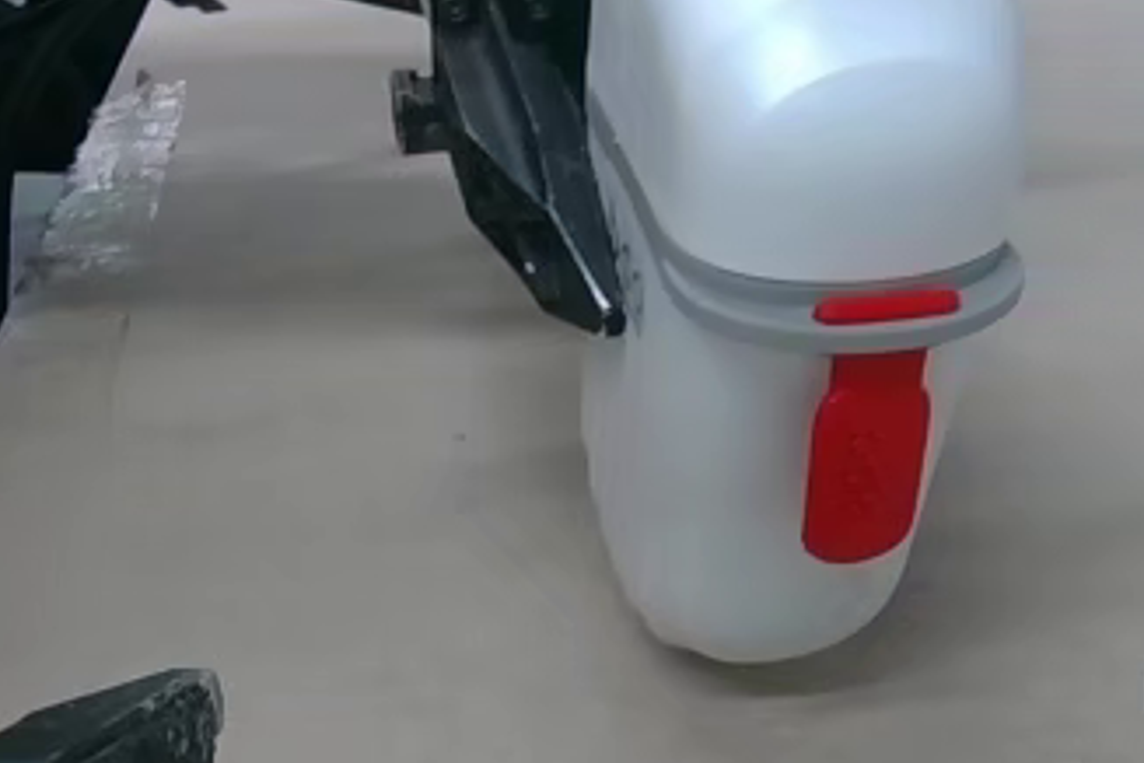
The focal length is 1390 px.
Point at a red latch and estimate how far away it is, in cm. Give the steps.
Pixel: (865, 449)
Edges: (811, 452), (923, 460)
Apparent size = √((923 - 811)² + (460 - 452)²) = 112 px
True size ≈ 1.4 cm
Distance = focal length · true size / apparent size = 1390 · 1.4 / 112 = 17.4 cm
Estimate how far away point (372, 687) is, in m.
0.21
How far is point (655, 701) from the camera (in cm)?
20.8
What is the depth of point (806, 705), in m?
0.21
